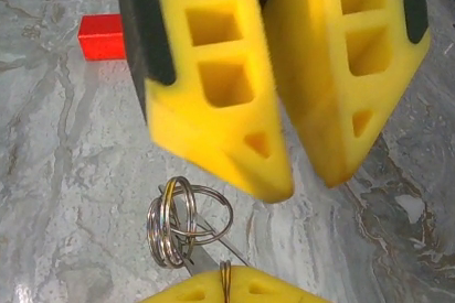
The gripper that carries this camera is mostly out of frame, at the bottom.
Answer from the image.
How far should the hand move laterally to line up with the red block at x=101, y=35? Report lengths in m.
left: 0.103

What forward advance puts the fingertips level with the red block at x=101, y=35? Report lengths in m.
0.301

